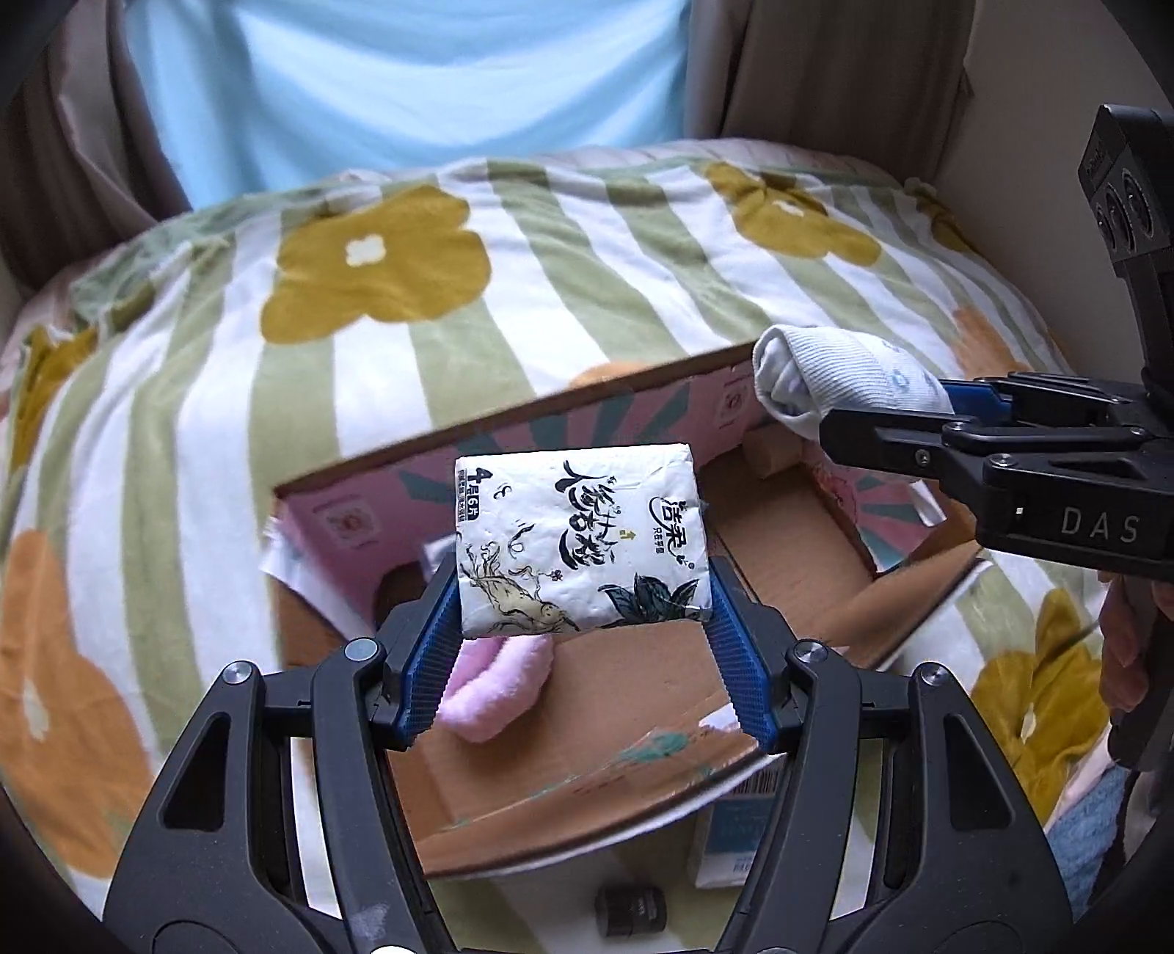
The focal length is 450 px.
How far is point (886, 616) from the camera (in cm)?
15.8
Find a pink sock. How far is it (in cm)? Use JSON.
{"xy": [499, 674], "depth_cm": 17.7}
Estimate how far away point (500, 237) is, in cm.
43.3
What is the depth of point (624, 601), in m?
0.101
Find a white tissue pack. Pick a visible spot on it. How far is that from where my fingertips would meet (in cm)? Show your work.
Where the fingertips would meet: at (587, 566), depth ≈ 13.1 cm
White tissue pack: at (569, 541), depth ≈ 10.5 cm
Forward = object depth − fingertip depth = 10.5 − 13.1 = -2.6 cm
Right of the fingertips ≈ -0.4 cm
Down from the fingertips ≈ -1.3 cm
Distance = √(forward² + right² + down²) = √((-2.6)² + (-0.4)² + (-1.3)²) = 2.9 cm
